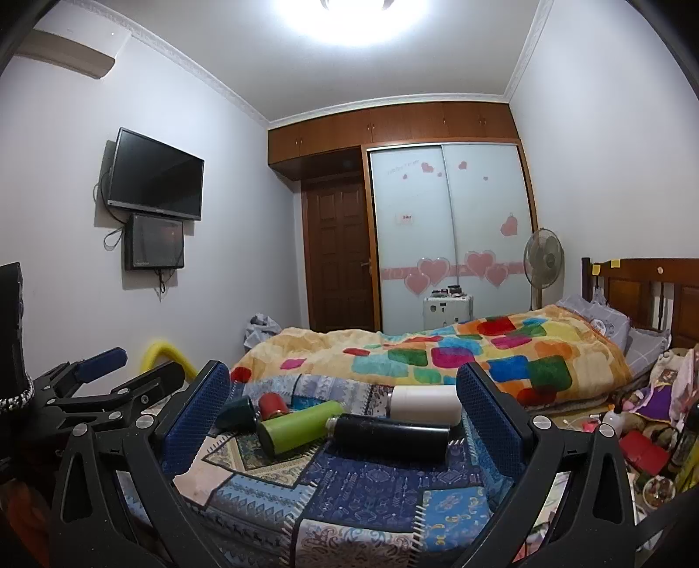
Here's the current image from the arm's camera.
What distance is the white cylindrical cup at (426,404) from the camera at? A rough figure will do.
0.4 m
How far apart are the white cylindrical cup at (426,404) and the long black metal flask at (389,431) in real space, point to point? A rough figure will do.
0.1 m
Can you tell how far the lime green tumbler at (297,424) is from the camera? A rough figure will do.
0.4 m
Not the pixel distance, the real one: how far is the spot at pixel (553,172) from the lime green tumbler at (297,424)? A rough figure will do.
2.3 m
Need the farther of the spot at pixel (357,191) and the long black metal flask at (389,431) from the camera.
the spot at pixel (357,191)
